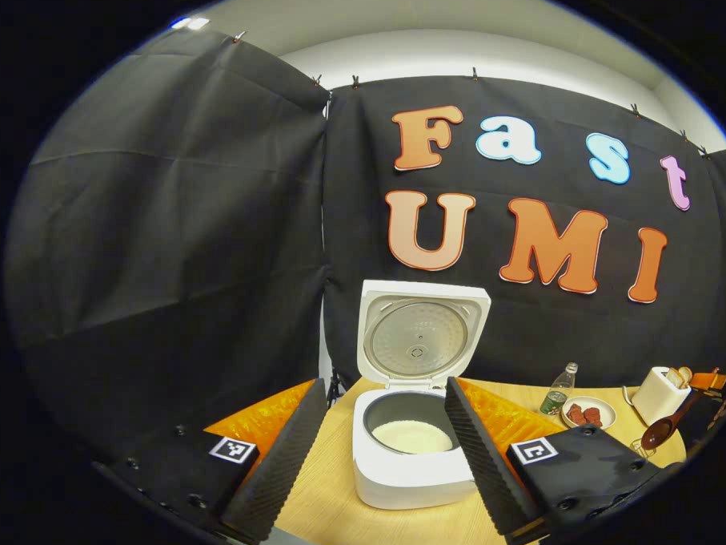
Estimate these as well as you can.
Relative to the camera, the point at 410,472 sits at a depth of 22 centimetres.
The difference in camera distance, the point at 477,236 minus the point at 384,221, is -20 centimetres.
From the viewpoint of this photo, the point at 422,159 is 85 centimetres away.
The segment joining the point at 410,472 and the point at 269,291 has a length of 76 centimetres.
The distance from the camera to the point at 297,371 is 98 centimetres.
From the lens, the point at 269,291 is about 84 centimetres away.
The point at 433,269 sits 89 centimetres from the camera.
